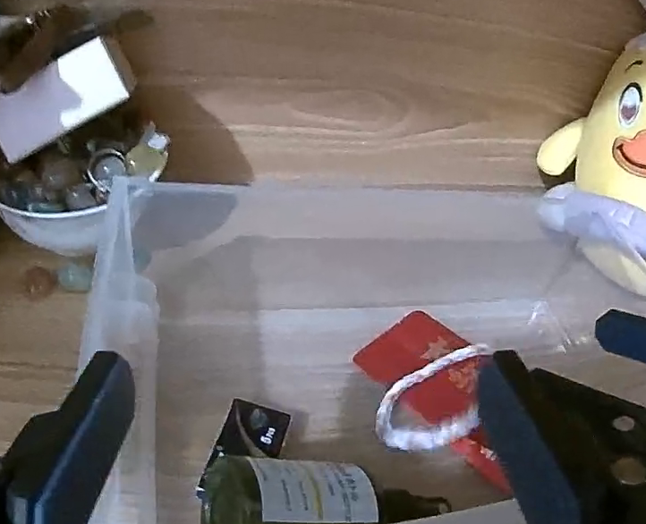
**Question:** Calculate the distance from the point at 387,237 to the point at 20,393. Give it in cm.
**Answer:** It comes to 19.3 cm.

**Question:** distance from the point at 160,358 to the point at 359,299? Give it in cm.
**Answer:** Approximately 11.0 cm.

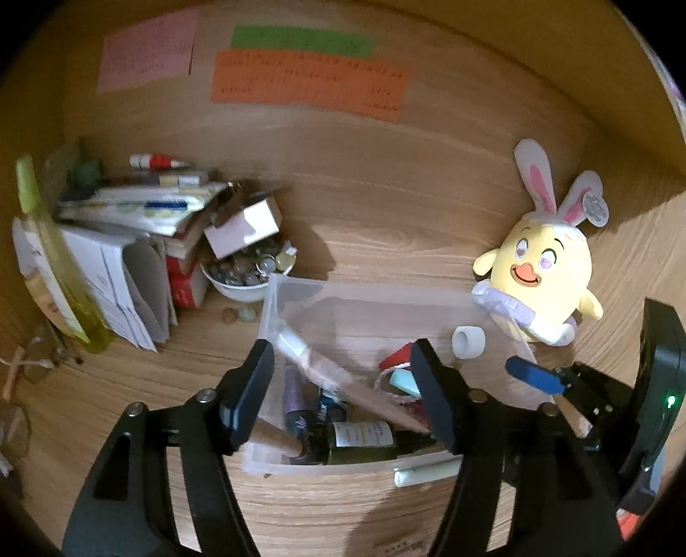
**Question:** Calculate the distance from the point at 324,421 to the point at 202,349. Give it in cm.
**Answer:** It comes to 14.4 cm.

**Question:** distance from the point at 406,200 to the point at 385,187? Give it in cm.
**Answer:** Approximately 3.4 cm.

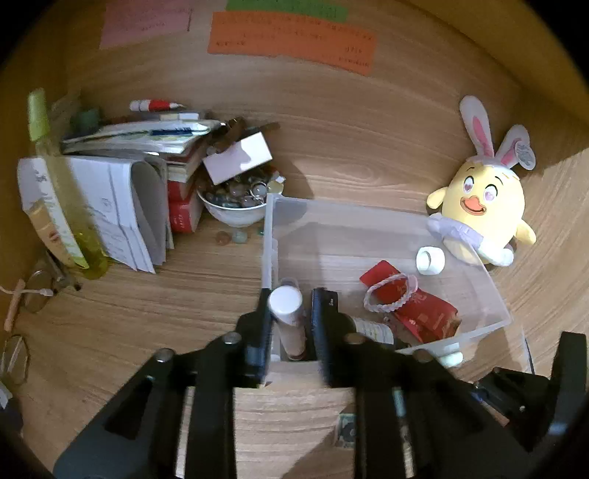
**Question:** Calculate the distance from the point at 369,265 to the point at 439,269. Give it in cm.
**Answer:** It comes to 10.3 cm.

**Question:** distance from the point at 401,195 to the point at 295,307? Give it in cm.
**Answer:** Approximately 35.0 cm.

